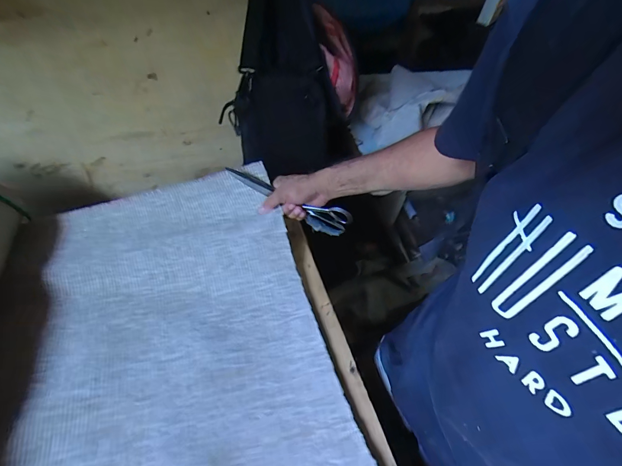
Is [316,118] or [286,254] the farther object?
[316,118]

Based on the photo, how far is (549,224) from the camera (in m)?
0.197

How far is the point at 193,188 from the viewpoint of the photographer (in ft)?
1.936

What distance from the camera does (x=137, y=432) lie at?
424 mm

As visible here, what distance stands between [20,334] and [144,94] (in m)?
0.442

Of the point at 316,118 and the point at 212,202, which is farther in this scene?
the point at 316,118

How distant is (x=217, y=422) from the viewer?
0.442m

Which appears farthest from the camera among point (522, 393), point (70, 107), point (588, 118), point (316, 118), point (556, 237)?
point (316, 118)

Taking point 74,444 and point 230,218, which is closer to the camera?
point 74,444

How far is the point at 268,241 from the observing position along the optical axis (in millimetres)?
578

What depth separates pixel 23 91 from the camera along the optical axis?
0.523m

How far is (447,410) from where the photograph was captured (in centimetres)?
34.0

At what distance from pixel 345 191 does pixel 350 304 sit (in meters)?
0.778

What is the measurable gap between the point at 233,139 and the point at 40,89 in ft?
1.115

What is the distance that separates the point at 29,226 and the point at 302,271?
1.706 ft

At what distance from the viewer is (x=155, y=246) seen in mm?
555

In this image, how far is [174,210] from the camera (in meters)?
0.594

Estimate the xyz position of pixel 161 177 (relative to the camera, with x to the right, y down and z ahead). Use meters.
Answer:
(-0.349, -0.130, 0.747)

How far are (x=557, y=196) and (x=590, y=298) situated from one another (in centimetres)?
6.3

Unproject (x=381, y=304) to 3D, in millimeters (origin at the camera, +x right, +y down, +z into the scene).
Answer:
(278, 281, 1270)

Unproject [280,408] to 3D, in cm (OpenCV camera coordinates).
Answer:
(-4.4, 25.2, 46.0)

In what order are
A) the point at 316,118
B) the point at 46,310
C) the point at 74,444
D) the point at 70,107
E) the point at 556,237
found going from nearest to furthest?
the point at 556,237
the point at 74,444
the point at 46,310
the point at 70,107
the point at 316,118

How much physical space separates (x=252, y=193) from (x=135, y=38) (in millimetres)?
318
